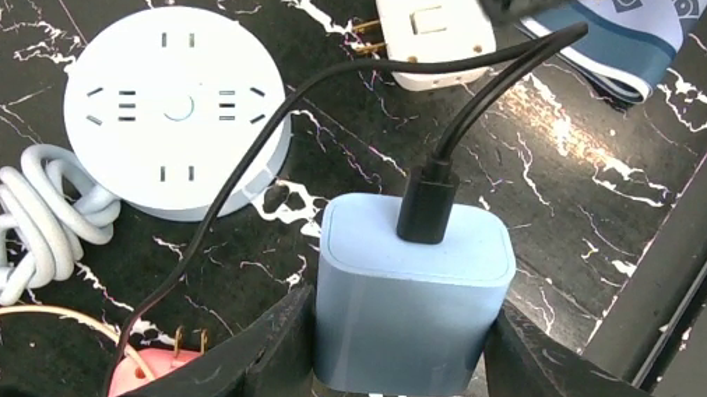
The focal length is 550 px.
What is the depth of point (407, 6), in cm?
28.9
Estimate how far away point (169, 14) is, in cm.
26.0
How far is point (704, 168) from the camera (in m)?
0.316
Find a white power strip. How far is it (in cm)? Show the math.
Location: (172, 92)
Edge pixels: (105, 188), (222, 17)
Size in pixels = sqrt((222 - 105)^2 + (188 - 17)^2) = 207 px
True size: about 9.8 cm
Distance = focal length * true size / size in pixels = 550 * 9.8 / 207 = 26.0 cm
